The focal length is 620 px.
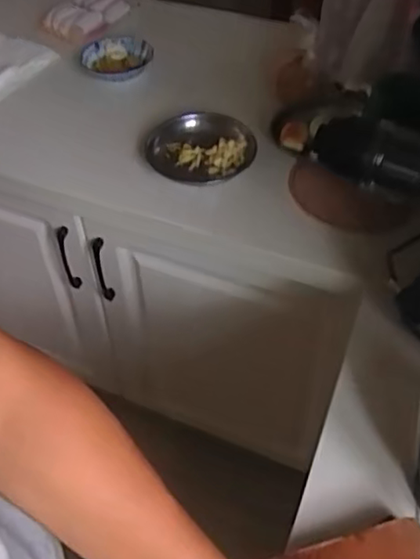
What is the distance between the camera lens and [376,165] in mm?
649

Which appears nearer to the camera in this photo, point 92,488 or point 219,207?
point 92,488

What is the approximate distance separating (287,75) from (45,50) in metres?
0.438

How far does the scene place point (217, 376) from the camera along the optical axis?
1128 millimetres

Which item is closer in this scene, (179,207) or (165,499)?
(165,499)

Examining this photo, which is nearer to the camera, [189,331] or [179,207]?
[179,207]

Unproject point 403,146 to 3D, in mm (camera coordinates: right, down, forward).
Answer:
(199, -138, 629)

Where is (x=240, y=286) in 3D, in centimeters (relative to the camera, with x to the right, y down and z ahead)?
(4.5, 0.7, 91.4)

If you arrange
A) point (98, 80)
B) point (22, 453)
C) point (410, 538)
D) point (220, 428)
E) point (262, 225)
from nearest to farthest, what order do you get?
point (22, 453)
point (410, 538)
point (262, 225)
point (98, 80)
point (220, 428)

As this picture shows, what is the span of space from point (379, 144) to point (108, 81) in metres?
0.546

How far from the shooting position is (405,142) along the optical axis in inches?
24.83

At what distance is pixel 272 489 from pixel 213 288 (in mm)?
554

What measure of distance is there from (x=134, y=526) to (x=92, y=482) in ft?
0.117

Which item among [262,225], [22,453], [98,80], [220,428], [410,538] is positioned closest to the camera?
[22,453]

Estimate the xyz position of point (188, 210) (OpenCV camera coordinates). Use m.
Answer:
(-0.029, -0.094, 0.830)

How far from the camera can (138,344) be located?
1146 mm

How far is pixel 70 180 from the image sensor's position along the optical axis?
0.896m

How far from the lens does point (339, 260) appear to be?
2.507 ft

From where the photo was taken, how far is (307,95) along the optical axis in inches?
36.48

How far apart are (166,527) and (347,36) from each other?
31.56 inches

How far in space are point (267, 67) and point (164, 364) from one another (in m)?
0.560

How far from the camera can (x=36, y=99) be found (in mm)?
1011

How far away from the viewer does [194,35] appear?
3.426 feet
